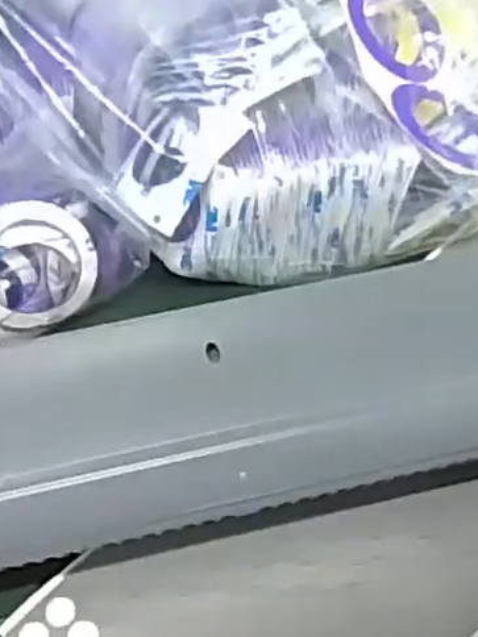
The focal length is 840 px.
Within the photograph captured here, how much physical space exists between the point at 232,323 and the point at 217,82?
0.444ft

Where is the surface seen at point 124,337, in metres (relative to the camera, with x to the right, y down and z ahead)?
(-0.043, 0.008, 0.316)

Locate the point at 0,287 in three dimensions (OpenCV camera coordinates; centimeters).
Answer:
(-11.2, -1.3, 40.5)

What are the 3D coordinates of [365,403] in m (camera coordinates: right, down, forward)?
(0.047, 0.032, 0.312)

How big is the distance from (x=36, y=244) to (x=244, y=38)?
5.36 inches

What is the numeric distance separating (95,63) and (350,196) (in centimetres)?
16.8

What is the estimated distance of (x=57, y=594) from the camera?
32.3 centimetres

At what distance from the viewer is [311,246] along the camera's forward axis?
0.434 metres

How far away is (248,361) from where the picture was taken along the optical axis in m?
0.318

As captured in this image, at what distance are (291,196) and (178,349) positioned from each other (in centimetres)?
12.2

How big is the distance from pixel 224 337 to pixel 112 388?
46 mm

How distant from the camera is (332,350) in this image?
0.318m

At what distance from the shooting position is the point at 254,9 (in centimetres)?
43.0

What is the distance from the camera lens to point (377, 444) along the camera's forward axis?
307 millimetres

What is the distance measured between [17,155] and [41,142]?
14mm

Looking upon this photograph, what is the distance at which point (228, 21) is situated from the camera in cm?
42.7

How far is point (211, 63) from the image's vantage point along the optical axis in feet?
1.339

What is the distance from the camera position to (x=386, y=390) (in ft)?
1.023
